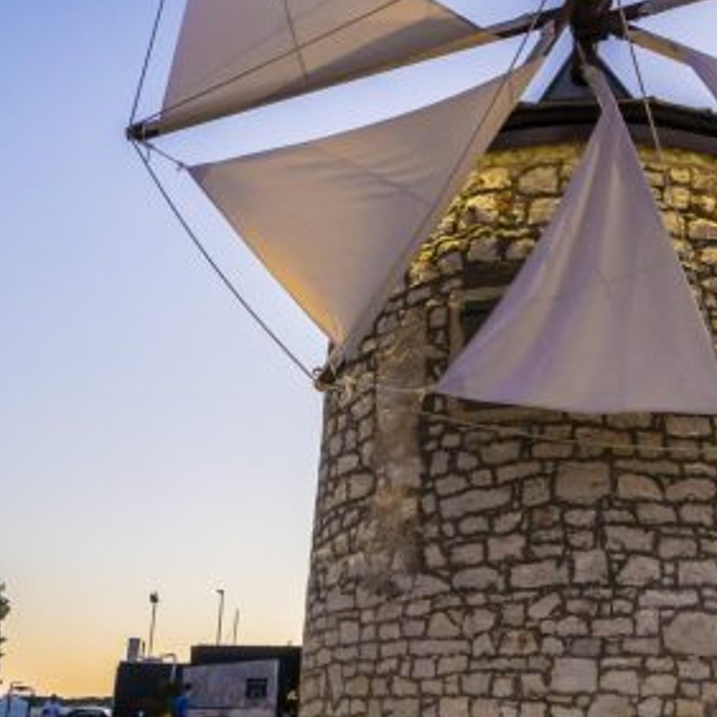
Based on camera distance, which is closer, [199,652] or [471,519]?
[471,519]

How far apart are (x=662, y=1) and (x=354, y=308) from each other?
13.5ft

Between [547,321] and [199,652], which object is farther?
[199,652]

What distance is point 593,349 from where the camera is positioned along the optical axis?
8.02 meters

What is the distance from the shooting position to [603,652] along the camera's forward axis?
811cm

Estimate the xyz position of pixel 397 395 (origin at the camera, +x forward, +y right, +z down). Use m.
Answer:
(9.72, 0.38, 0.33)

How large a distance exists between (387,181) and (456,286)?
113cm

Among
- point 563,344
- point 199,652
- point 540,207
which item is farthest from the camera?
point 199,652

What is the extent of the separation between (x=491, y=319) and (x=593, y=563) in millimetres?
2112

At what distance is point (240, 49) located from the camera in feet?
32.7

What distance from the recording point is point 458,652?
8618 millimetres

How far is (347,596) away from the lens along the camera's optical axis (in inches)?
387

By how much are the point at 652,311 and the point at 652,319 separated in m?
0.06

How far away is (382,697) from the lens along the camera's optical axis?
29.7 ft

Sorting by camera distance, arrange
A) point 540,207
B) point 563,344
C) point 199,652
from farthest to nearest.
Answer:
point 199,652 → point 540,207 → point 563,344

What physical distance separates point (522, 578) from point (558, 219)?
2916mm

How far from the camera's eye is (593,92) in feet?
31.3

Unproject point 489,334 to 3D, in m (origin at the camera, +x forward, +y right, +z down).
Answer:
(8.18, 1.03, -0.19)

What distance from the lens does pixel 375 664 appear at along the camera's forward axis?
9.24m

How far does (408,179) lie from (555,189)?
4.58 feet

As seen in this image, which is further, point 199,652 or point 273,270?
point 199,652

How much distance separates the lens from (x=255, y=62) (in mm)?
9977

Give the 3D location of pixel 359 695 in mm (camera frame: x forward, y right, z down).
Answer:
(9297, 33, 2918)
